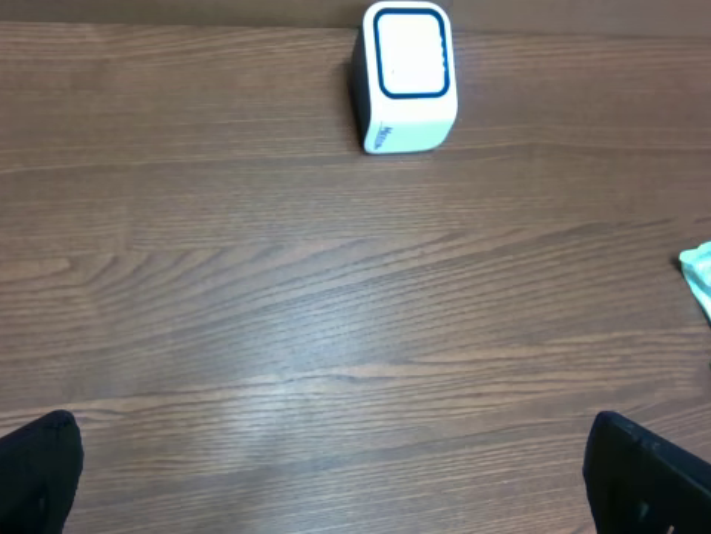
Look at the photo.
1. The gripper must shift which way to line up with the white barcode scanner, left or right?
right
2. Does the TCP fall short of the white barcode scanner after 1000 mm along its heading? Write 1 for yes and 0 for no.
0
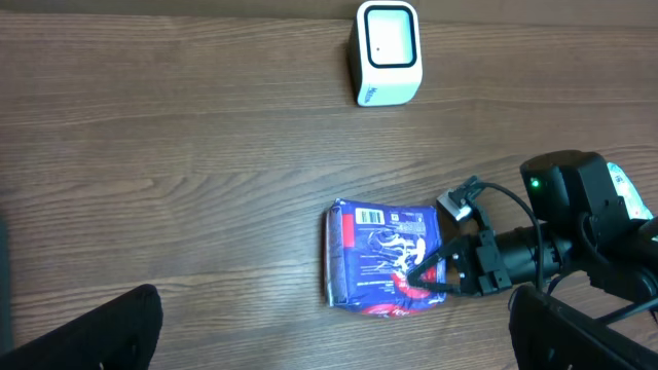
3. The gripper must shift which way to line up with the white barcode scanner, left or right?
right
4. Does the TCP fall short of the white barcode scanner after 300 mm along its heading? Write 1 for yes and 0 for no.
1
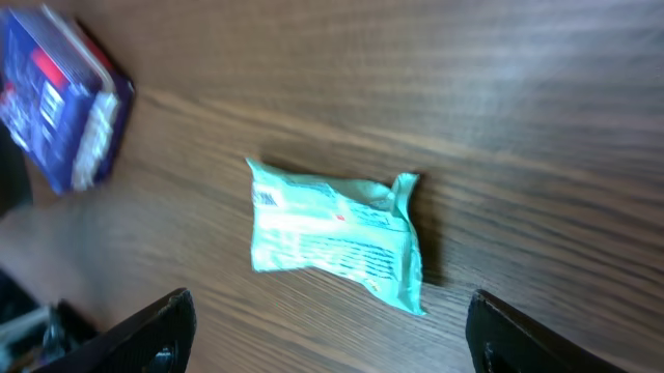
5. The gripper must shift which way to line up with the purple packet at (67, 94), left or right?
left
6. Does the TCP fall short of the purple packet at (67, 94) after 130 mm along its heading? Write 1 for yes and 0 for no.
1
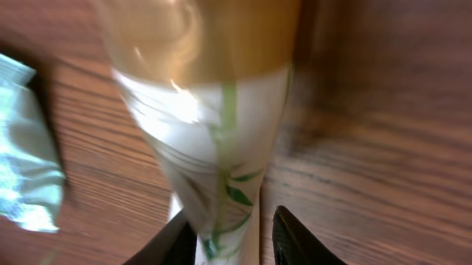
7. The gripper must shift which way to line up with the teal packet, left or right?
left
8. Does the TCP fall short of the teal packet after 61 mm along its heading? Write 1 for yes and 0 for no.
0
